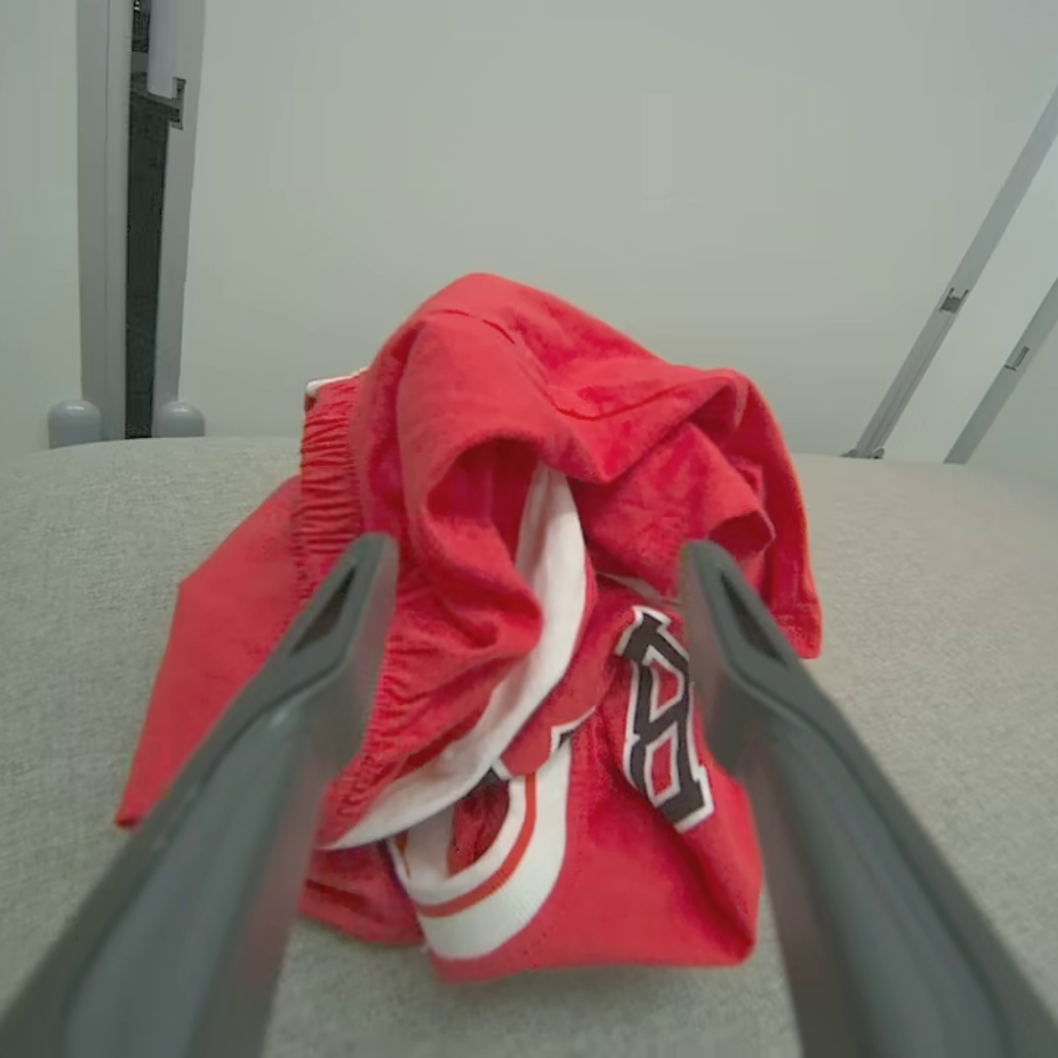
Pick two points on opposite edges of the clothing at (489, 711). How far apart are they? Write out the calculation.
Physical span ≈ 17.4 cm
Edge pixels: (392, 942), (642, 349)
Apparent span = √((642 − 392)² + (942 − 349)²) = 644 px
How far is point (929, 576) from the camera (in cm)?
46.0
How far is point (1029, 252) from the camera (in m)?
1.018
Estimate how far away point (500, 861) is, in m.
0.163
